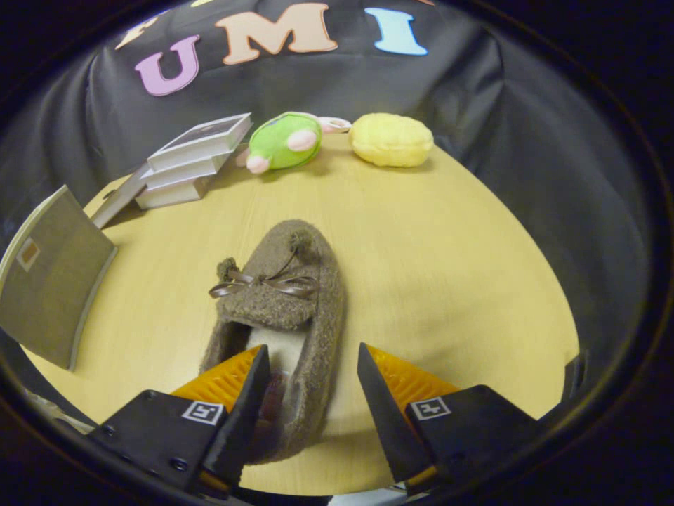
At what distance from the camera does the spot at pixel column 462, row 155 appear (centimeters)?
Answer: 67.1 cm
From the camera, how far is the spot at pixel column 481, row 261 (centimeters)?
Answer: 24.9 cm
Report the depth value at the spot at pixel column 197, row 258. I need it in centimeters.
Answer: 25.4 cm
dist the spot at pixel column 481, row 261 to the spot at pixel column 430, row 344 (centimeters)?
Answer: 14.6 cm
The spot at pixel column 412, row 136 nearer to the lens than the spot at pixel column 430, row 344?
Answer: No
Tell me the depth offset from the spot at pixel column 348, row 393 to the spot at pixel column 292, row 192. I need it in centimeters.
Answer: 20.2 cm
